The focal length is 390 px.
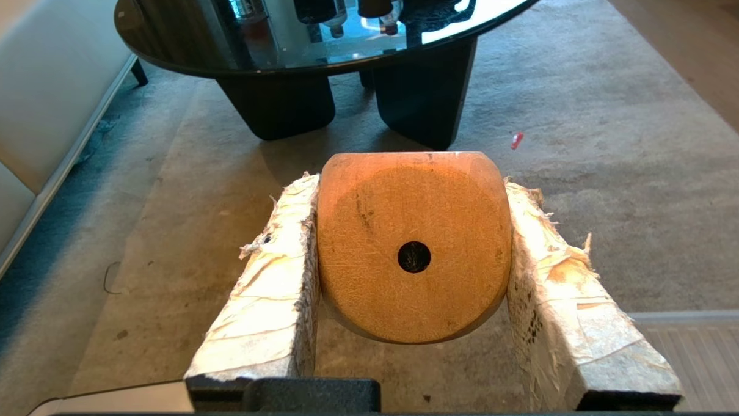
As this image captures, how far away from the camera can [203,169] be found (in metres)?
1.134

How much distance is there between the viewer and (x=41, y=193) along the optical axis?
0.902 meters

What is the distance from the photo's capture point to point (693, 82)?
43.43 inches

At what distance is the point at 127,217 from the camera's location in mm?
1051

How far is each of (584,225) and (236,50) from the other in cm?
77.5

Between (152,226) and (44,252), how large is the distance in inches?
11.28

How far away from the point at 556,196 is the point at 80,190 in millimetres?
1306

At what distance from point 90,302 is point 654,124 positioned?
146.5cm

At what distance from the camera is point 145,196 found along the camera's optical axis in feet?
3.593

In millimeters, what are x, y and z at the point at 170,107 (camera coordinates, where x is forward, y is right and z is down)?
(1367, -694, -348)

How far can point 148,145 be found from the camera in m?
1.243

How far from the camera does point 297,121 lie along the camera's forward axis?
3.714 feet

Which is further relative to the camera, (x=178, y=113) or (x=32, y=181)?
(x=178, y=113)

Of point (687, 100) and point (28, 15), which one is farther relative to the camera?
point (687, 100)

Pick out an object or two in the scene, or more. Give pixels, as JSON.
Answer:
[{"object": "round black glass table", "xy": [325, 51]}, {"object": "cream rounded-corner die", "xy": [414, 247]}]

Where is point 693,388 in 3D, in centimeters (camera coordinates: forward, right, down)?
(61.6, 52.6, 29.3)

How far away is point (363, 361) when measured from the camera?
72.6cm

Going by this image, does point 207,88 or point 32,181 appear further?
point 207,88
